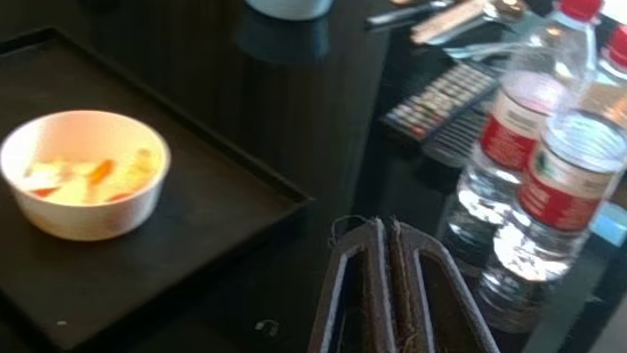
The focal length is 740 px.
### Compare the depth of the surface at <166, 325> and the surface at <189, 195>; which is closer to the camera?
Options: the surface at <189, 195> | the surface at <166, 325>
the surface at <166, 325>

### Looking at this photo, what's the depth of the surface at <70, 49>?
Options: 30.1 inches | 59.2 inches | 21.4 inches | 42.2 inches
30.1 inches

### Quick one: depth of the surface at <9, 201>?
Options: 48.7 inches | 220.5 inches | 103.6 inches | 22.9 inches
22.9 inches

### Any idea how far the surface at <9, 201> is from the surface at <166, 325>?
Options: 6.8 inches | 3.4 inches
6.8 inches

### What distance separates the surface at <150, 155> from the camera?
Options: 33.6 inches | 16.6 inches | 23.6 inches
23.6 inches

### i need the depth for the surface at <250, 208>
Options: 12.1 inches | 17.1 inches | 24.1 inches
24.1 inches

### Estimate the camera's range to the surface at <37, 202>.
Options: 20.8 inches | 99.2 inches | 9.5 inches | 45.4 inches
20.8 inches

### Find the real distance, not the image one, between the surface at <250, 208> and the surface at <150, 155>.
Options: 3.6 inches | 7.1 inches
3.6 inches

